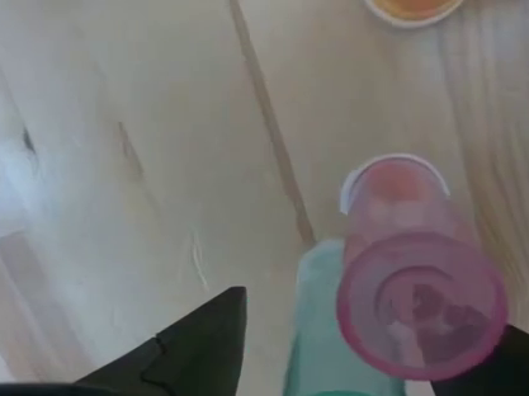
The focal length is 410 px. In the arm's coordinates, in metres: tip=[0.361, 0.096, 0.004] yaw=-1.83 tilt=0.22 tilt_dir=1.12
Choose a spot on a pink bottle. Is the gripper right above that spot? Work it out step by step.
Pink bottle: pixel (417, 286)
Where the gripper would land: (332, 300)
Offset right in the image ≈ 0.017 m
Offset up in the image ≈ 0.027 m
Image right, in the arm's axes = (cos(yaw), sin(yaw)) = (cos(-1.83), sin(-1.83)) = (-0.256, -0.967)
Image up, in the arm's axes = (-sin(yaw), cos(yaw)) = (0.967, -0.256)
Move = offset right × image right + offset up × image up = 0.017 × (-0.256, -0.967) + 0.027 × (0.967, -0.256) = (0.022, -0.023) m
Goal = tip + move = (0.361, 0.096) + (0.022, -0.023) = (0.383, 0.073) m
Distance to move = √(0.022² + (-0.023)²) = 0.032 m
Lined up (within 0.02 m)? 0.032 ≥ 0.02, so no
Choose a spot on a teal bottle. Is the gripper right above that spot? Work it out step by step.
Teal bottle: pixel (341, 382)
Where the gripper would land: (332, 300)
Offset right in the image ≈ 0.006 m
Offset up in the image ≈ 0.007 m, ignoring height (the point only appears below the landing spot because of the viewpoint)
Image right, in the arm's axes = (cos(yaw), sin(yaw)) = (cos(-1.83), sin(-1.83)) = (-0.256, -0.967)
Image up, in the arm's axes = (-sin(yaw), cos(yaw)) = (0.967, -0.256)
Move = offset right × image right + offset up × image up = 0.006 × (-0.256, -0.967) + 0.007 × (0.967, -0.256) = (0.005, -0.008) m
Goal = tip + move = (0.361, 0.096) + (0.005, -0.008) = (0.366, 0.088) m
Distance to move = √(0.005² + (-0.008)²) = 0.009 m
Lined up (within 0.02 m)? 0.009 < 0.02, so yes
